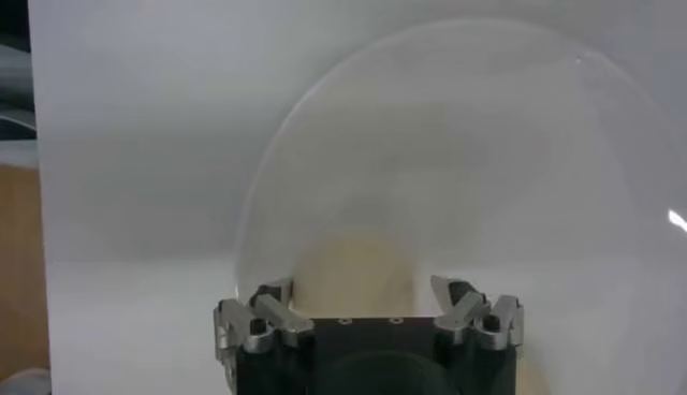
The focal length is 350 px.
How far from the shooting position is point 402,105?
0.227 metres

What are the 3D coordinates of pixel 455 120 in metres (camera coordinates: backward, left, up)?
(-0.231, -0.072, 0.055)

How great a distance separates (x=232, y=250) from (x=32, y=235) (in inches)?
39.45

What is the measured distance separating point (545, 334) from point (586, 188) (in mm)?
105

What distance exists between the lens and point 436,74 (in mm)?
227

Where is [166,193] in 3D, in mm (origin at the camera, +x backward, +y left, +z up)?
(-228, 116, 7)

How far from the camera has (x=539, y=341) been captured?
9.64 inches

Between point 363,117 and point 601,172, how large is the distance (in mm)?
168

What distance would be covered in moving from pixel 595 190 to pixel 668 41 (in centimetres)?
12.1

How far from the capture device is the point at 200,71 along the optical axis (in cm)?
22.8

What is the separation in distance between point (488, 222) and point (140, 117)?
24.0 centimetres

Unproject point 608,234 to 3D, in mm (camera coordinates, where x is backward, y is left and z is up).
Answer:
(-242, -181, -21)

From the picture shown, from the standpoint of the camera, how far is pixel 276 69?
23.1 centimetres

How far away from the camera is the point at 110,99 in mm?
226

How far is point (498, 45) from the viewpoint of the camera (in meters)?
0.231

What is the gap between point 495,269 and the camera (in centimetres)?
24.0

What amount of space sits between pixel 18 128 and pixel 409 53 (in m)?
0.827

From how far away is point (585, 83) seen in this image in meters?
0.232
